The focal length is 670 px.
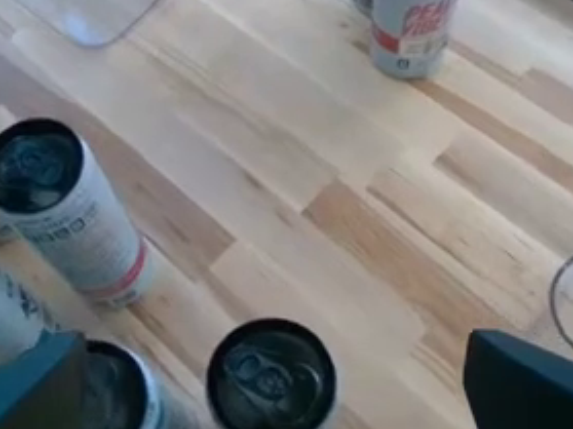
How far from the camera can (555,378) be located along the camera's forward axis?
0.087m

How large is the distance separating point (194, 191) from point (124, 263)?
98 mm

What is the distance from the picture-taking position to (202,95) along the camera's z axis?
52.2 centimetres

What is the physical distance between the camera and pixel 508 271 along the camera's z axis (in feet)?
1.487

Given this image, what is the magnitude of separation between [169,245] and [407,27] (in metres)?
0.221

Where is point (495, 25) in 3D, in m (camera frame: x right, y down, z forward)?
(0.160, -0.145, 0.537)

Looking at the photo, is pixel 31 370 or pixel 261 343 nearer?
pixel 31 370

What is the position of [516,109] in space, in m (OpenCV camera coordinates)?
(0.165, -0.075, 0.505)

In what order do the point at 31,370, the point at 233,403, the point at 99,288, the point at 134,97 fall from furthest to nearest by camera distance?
the point at 134,97
the point at 99,288
the point at 233,403
the point at 31,370

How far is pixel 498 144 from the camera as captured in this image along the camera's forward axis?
1.620ft

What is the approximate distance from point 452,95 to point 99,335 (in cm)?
31.0

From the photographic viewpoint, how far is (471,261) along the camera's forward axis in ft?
1.499

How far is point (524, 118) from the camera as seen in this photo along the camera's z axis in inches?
19.76

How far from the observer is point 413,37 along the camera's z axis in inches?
18.67

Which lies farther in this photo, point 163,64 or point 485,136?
point 163,64

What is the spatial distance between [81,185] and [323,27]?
290 millimetres

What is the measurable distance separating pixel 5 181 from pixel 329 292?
224mm

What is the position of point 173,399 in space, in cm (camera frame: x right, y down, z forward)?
(-5.6, 9.2, 32.3)

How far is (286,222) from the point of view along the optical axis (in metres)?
0.474

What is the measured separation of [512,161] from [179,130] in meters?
0.243

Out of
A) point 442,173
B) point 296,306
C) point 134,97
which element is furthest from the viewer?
point 134,97

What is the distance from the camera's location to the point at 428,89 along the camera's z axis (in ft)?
1.692

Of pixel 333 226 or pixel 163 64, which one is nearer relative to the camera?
pixel 333 226
